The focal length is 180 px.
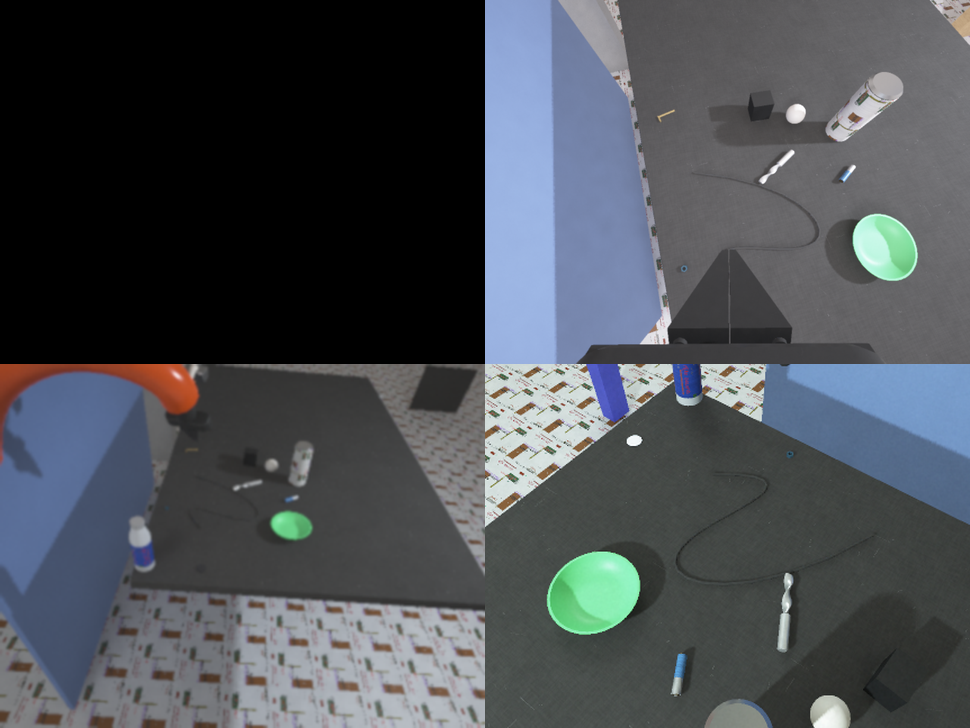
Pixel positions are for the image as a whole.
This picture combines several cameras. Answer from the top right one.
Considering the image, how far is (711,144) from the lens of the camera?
1.281 feet

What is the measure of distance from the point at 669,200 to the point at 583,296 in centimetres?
46.4

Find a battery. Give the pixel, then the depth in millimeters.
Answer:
(846, 174), 363 millimeters

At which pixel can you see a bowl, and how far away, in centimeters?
(884, 247), 33.0 centimeters

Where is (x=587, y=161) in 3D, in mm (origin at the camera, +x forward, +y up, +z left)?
(710, 80, 554)

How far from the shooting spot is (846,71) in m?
0.451

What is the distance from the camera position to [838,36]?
0.485 metres

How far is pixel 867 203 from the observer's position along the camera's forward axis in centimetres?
35.6

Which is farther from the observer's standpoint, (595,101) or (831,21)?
(595,101)

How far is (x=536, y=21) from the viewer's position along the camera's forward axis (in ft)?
2.096

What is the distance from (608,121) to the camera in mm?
965

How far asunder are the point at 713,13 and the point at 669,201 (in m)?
0.542

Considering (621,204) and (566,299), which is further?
(621,204)

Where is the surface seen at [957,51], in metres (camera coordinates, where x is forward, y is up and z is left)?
(0.472, 0.342, -0.608)

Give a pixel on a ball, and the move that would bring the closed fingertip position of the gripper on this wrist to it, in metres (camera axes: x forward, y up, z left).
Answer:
[796,114], offset (0.241, 0.194, -0.142)

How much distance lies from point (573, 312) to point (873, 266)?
724 mm

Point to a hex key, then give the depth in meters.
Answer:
(663, 115), 0.408 meters

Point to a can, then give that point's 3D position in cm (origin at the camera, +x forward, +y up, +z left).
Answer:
(864, 105), at (29.4, 12.5, -22.5)

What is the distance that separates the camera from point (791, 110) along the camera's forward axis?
0.378 m

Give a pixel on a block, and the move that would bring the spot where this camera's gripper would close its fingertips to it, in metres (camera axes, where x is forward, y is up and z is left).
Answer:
(760, 105), offset (0.230, 0.207, -0.066)

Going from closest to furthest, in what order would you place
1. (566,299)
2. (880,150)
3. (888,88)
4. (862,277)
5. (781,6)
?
(888,88) → (862,277) → (880,150) → (566,299) → (781,6)

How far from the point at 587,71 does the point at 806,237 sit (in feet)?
3.973

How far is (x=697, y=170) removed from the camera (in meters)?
0.373
